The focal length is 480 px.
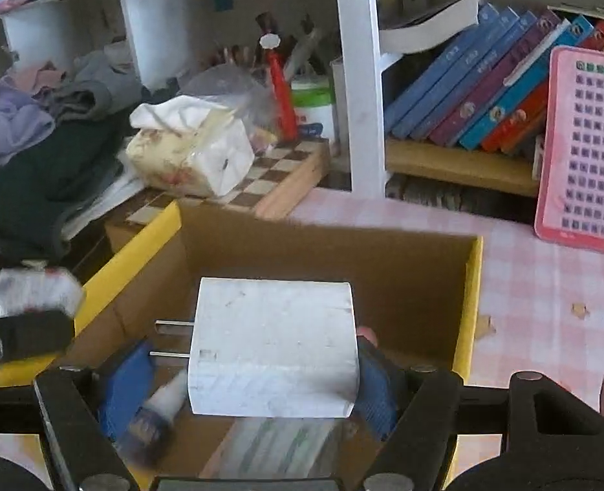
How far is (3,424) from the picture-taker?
0.240ft

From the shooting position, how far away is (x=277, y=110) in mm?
630

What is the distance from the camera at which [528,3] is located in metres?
0.599

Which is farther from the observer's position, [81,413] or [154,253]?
[154,253]

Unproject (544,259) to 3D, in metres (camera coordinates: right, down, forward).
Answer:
(0.258, 0.016, 0.469)

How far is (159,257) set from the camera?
14.26 inches

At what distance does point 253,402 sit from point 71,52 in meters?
1.160

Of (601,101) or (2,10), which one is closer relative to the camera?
(601,101)

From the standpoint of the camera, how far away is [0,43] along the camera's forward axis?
1.111m

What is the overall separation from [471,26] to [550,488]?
1.786ft

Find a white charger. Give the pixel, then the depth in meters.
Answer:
(272, 347), 0.121 meters

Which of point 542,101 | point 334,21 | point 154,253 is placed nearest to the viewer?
point 154,253

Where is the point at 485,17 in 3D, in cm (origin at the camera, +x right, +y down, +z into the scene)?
(22.8, -26.9, 50.8)

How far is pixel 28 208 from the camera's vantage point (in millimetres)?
517

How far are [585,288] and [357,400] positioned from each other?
40.9 centimetres

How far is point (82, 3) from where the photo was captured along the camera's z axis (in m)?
0.993

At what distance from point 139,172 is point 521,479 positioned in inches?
20.77

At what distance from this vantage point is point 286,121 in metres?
0.629
